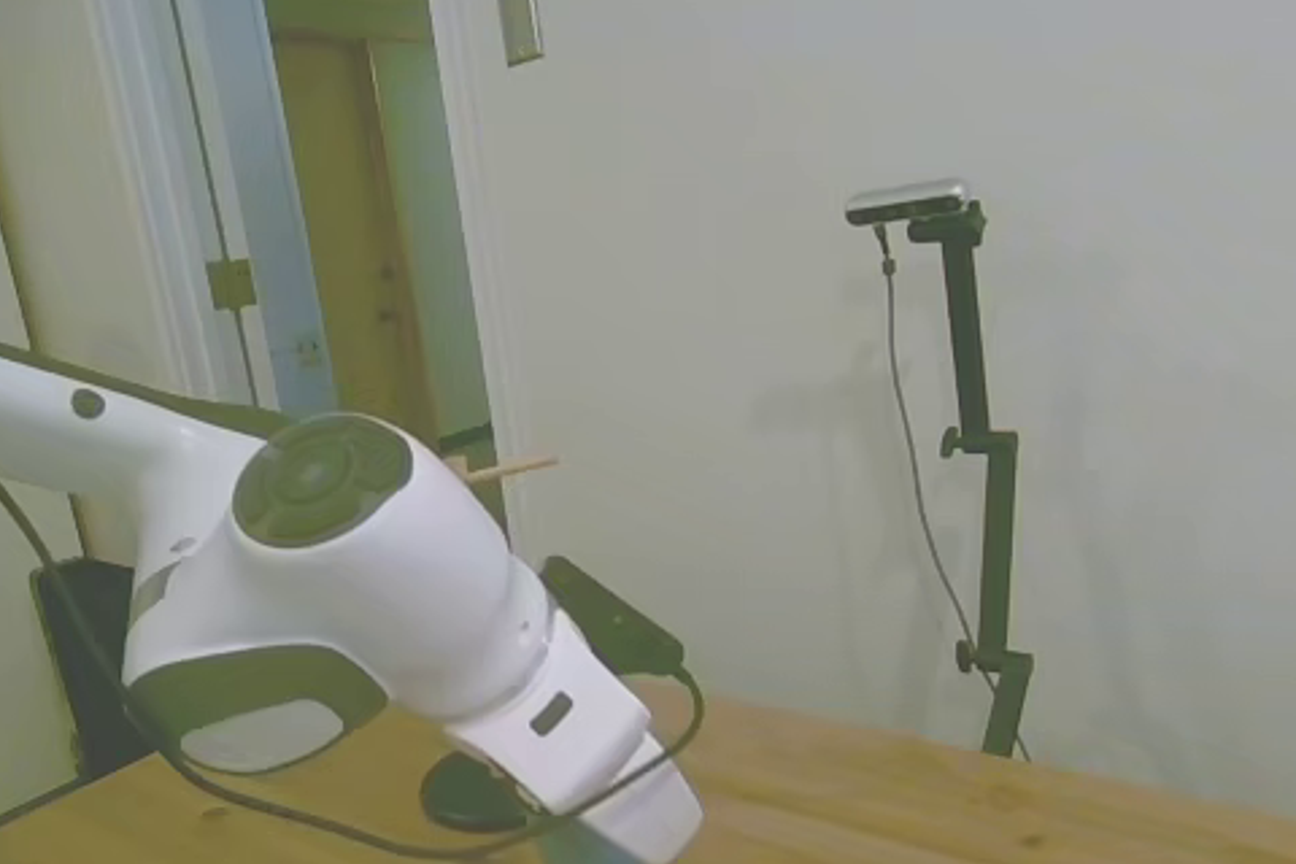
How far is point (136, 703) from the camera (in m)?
0.442
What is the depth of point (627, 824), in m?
0.487
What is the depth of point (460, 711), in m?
0.475
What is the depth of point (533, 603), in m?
0.481
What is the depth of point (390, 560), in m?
0.402
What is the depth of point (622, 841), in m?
0.488
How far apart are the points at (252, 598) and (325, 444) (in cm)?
6.7
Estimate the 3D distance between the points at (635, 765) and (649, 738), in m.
0.014
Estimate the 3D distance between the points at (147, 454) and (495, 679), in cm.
19.3
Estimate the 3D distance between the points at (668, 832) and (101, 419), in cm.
32.3
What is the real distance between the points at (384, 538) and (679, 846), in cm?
22.8
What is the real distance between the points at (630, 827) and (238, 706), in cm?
18.6
